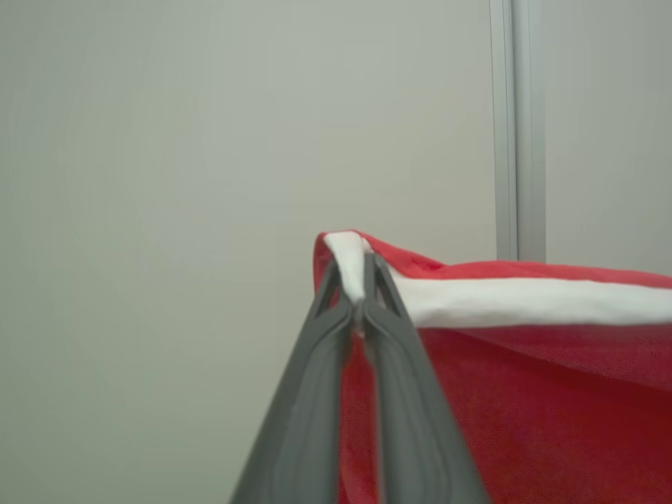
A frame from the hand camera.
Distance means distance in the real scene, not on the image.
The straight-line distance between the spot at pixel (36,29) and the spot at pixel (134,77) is 16.1 cm.
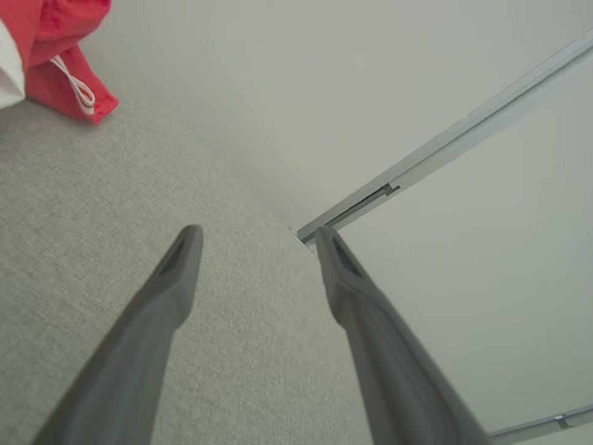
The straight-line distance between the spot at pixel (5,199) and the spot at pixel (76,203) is 3.9 cm.
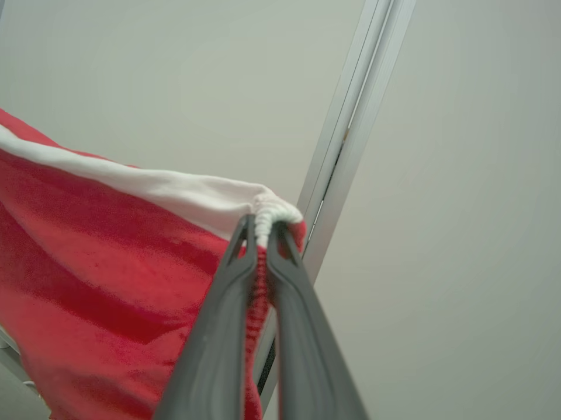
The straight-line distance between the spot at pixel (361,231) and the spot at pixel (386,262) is 5.9 cm.
